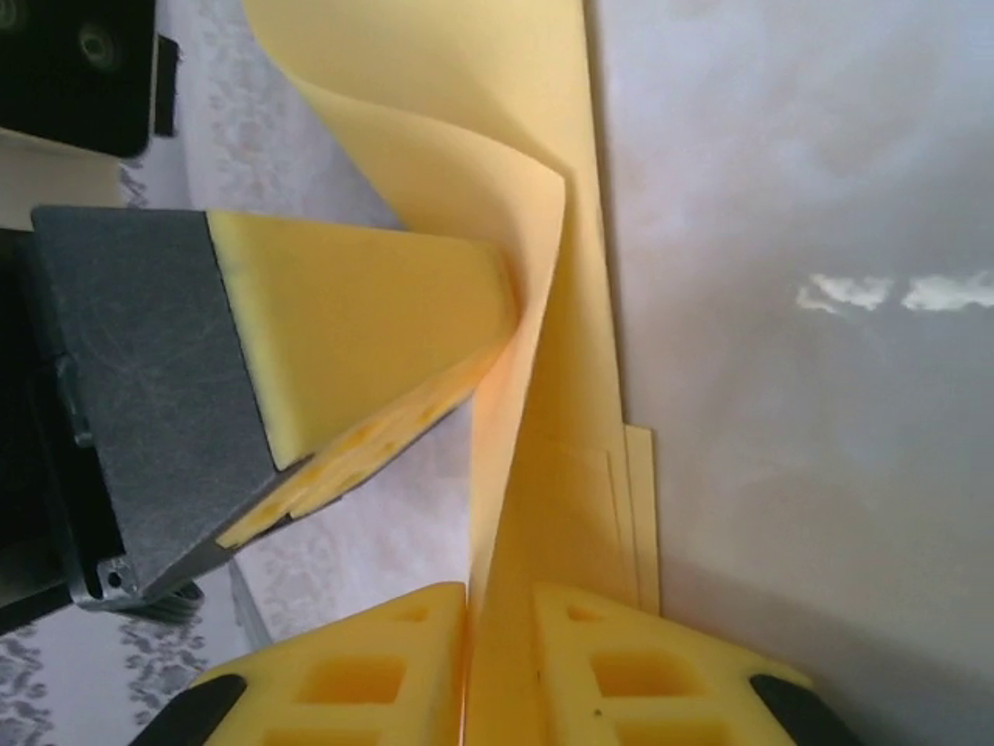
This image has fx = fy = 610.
the yellow sheet at column 457, row 100 vertical alignment error from the gripper's centerline, hand camera = up by 70 millimeters
lateral gap from the fingertips to the yellow sheet at column 457, row 100 = left by 8 millimeters
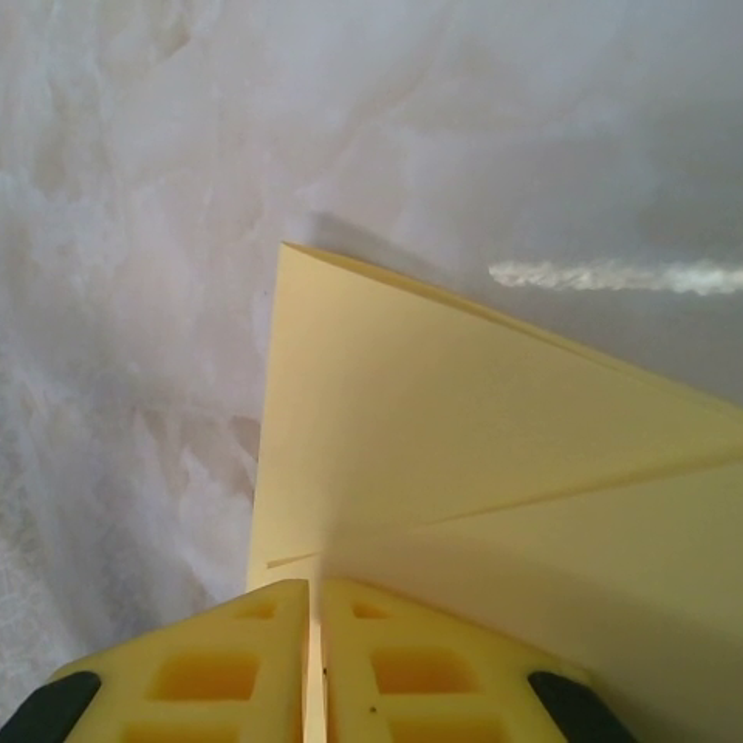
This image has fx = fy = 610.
the yellow paper at column 423, row 406 vertical alignment error from the gripper's centerline, hand camera = up by 36 millimeters
lateral gap from the fingertips to the yellow paper at column 423, row 406 = right by 13 millimeters
